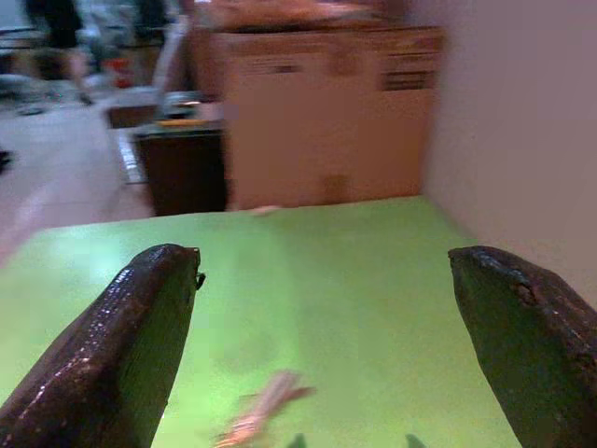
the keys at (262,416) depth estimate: 0.283 m.
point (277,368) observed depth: 0.336 m.
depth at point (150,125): 0.966 m.
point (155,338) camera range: 0.070 m.
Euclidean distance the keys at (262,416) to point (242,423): 0.015 m.
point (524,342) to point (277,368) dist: 0.293 m.
